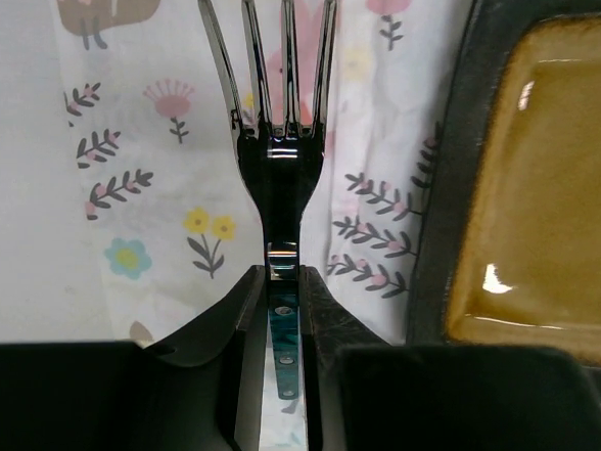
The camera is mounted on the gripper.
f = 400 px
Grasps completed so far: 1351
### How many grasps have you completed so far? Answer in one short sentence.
I have completed 1351 grasps so far.

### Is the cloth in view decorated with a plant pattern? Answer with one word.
Yes

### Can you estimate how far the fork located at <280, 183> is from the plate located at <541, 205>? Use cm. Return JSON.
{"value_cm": 13.9}

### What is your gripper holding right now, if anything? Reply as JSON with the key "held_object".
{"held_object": "fork"}

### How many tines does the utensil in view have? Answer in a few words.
Four tines

